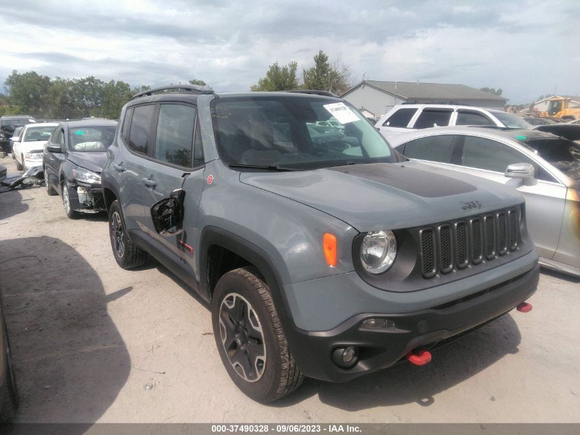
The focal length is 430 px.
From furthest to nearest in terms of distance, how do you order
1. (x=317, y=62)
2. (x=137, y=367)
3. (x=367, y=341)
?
(x=317, y=62) > (x=137, y=367) > (x=367, y=341)

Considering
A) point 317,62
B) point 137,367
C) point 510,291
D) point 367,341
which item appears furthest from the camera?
point 317,62

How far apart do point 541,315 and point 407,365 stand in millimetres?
1662

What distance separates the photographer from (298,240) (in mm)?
2260

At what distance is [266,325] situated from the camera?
7.96ft

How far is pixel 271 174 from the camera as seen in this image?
2900 mm

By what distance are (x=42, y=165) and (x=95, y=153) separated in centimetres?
424

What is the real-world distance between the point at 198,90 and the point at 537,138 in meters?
4.33

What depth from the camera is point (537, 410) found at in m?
2.69

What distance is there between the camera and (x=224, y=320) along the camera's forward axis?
2920mm

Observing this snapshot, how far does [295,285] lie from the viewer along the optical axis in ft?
7.31

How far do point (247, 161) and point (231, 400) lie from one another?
1.64m

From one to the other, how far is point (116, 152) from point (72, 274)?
61.2 inches

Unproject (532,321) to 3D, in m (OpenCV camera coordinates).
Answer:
(2.17, 0.93, 3.83)

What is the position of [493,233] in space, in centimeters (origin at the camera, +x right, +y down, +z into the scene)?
(128, 10, 269)

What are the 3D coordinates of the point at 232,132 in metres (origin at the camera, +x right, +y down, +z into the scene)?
(-0.44, -0.64, 3.26)

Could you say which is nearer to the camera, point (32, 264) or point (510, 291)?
point (510, 291)

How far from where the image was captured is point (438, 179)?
292 centimetres

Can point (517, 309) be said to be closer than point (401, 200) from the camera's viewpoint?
No

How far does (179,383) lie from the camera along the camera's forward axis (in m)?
3.05

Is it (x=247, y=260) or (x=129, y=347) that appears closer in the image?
(x=247, y=260)

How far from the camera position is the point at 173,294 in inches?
177

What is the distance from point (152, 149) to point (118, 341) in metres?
1.76
